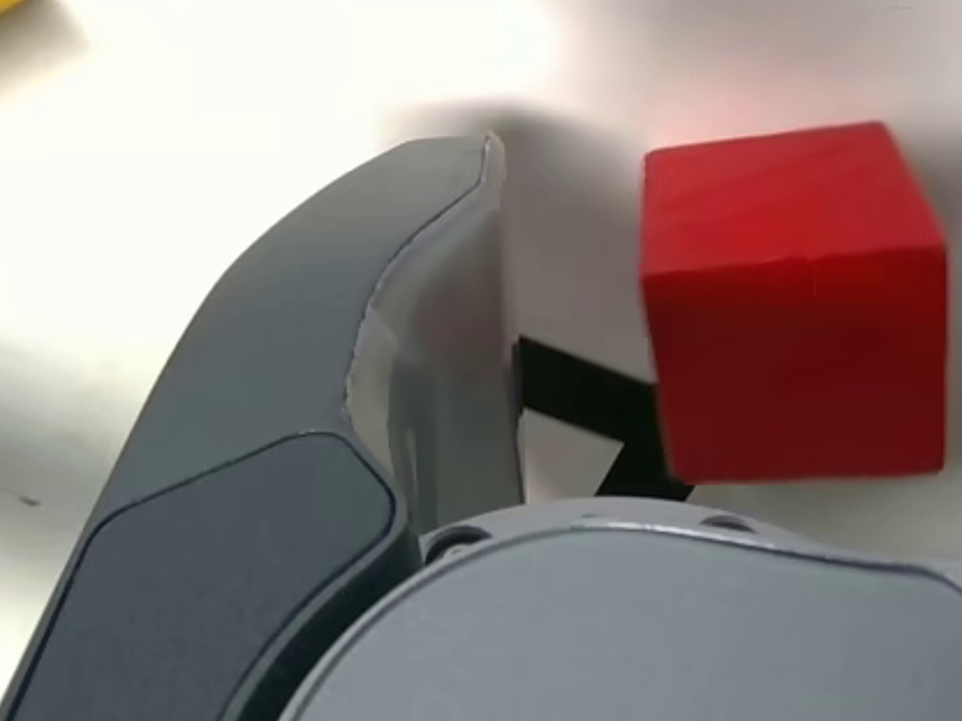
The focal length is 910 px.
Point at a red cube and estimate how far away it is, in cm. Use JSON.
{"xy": [798, 299], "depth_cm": 11.4}
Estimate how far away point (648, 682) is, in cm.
5.2
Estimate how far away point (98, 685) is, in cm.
6.0
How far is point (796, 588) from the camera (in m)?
0.056
